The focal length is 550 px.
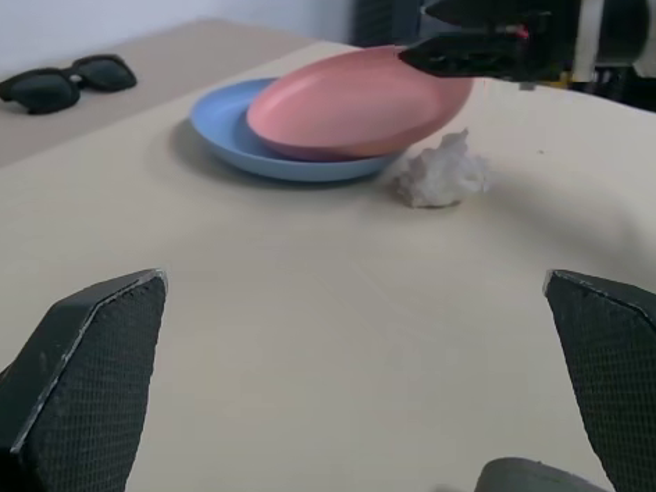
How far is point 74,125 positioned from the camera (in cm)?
49.2

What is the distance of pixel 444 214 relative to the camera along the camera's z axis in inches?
15.84

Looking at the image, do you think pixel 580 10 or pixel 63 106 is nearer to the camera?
pixel 580 10

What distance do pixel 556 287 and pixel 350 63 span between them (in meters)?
0.458

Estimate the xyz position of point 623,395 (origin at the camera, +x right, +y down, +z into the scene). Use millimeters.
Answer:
(42, 21, 79)

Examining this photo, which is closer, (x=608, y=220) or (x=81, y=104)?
(x=608, y=220)

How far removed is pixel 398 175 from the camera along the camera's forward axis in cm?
44.8

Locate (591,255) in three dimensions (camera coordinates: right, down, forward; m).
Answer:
(0.172, 0.006, 0.369)

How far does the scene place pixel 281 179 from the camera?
426 millimetres

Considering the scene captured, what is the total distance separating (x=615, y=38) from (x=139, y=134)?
37.0 cm

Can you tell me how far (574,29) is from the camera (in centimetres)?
32.8

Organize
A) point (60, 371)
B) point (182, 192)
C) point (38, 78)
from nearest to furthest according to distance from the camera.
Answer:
point (60, 371) < point (182, 192) < point (38, 78)

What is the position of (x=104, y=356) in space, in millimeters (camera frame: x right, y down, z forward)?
(-30, 15, 73)

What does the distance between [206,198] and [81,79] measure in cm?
27.6

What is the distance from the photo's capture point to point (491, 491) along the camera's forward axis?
0.634 ft

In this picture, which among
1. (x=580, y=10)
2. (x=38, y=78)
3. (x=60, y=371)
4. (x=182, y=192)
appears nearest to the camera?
(x=60, y=371)

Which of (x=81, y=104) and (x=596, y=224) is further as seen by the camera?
(x=81, y=104)

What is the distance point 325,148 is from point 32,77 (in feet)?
1.043

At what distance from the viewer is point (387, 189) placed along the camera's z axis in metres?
0.427

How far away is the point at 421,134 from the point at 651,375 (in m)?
0.359

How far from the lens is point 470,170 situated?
1.311 ft

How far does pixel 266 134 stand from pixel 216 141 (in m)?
0.060

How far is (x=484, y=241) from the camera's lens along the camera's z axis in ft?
1.235
